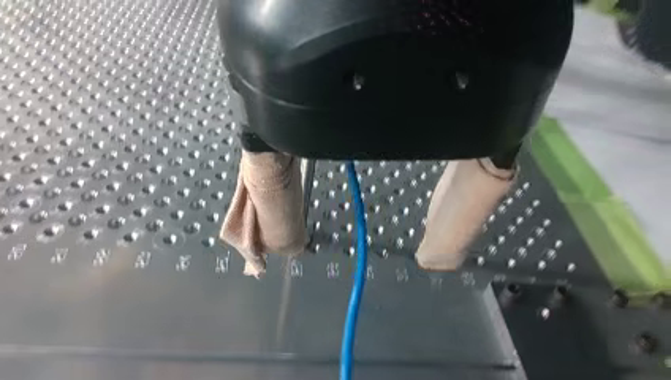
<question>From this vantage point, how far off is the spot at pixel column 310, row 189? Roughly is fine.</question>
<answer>32 centimetres</answer>
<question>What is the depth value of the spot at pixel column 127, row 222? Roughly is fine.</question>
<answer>27 centimetres</answer>
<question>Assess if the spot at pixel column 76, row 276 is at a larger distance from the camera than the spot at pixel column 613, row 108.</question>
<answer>no</answer>
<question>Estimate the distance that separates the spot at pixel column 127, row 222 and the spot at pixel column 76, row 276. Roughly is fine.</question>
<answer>4 centimetres</answer>
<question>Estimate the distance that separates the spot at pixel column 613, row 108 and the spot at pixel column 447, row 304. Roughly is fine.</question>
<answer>37 centimetres</answer>
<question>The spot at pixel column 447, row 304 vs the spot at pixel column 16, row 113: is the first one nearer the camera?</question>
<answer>yes</answer>
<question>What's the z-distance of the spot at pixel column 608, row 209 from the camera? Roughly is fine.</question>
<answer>35 centimetres</answer>
